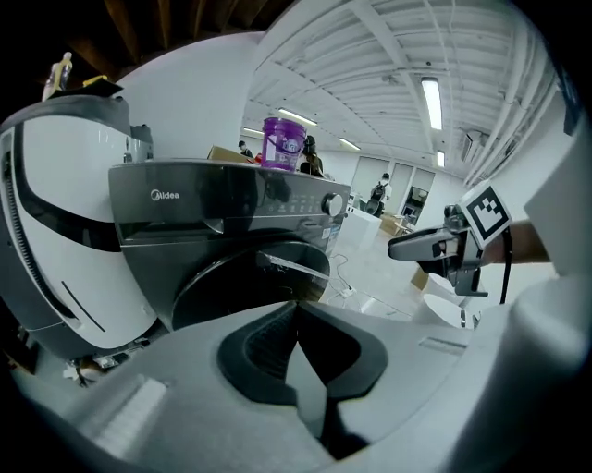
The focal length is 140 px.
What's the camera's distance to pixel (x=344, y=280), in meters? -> 1.729 meters
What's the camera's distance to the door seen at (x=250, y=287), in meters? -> 0.285 meters
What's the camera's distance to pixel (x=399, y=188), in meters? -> 4.691 meters
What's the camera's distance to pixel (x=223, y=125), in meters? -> 1.156 meters
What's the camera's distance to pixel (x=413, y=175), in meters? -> 4.237 meters
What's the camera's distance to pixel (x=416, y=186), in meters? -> 4.260 meters
